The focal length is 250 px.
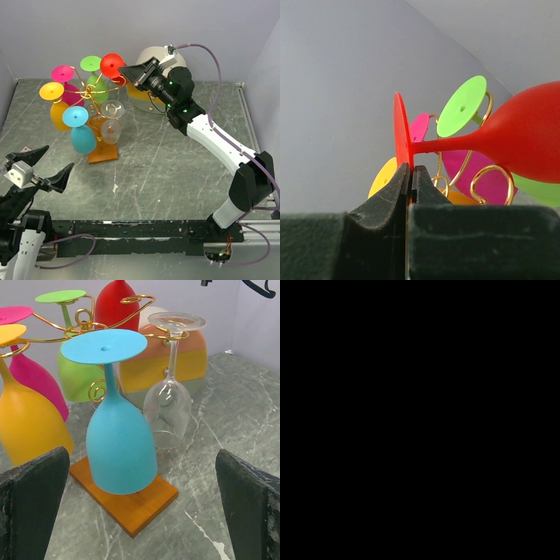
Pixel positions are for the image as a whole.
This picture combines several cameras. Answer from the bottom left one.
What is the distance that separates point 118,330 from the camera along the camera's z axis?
9.85 inches

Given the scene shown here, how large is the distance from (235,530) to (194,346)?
21.85 inches

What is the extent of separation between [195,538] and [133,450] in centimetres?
24.5

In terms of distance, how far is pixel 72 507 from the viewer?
48.9cm

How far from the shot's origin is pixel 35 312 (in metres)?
0.625

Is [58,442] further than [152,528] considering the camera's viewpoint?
No

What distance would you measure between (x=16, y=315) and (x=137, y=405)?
38.3 cm

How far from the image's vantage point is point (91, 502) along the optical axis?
0.495m

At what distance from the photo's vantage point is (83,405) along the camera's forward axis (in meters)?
0.777

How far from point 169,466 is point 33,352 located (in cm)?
45.5

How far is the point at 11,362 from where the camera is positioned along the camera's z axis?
357 mm

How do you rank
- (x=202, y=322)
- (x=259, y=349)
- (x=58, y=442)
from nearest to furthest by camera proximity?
1. (x=202, y=322)
2. (x=58, y=442)
3. (x=259, y=349)

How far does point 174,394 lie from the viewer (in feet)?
1.130

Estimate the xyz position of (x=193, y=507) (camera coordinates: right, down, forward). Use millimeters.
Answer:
(101, 164, 466)

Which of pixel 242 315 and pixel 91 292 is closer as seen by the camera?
pixel 91 292

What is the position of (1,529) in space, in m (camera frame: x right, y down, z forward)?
(-0.046, 0.036, 0.085)

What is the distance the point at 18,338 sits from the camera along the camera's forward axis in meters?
0.254
